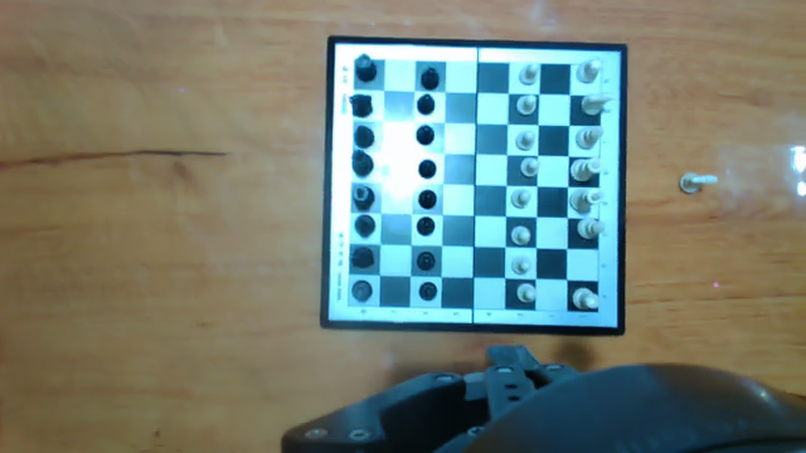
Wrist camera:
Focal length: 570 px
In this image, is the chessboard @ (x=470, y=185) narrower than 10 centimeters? No
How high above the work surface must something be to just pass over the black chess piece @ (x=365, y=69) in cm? About 3.2 centimeters
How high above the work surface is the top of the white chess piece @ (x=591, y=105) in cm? About 3.8 centimeters
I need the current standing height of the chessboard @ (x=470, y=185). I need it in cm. About 2.8 centimeters
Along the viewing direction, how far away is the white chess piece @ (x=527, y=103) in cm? About 41.3 centimeters
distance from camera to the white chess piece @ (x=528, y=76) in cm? About 41.4 centimeters
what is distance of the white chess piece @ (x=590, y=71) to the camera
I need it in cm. About 41.0 centimeters
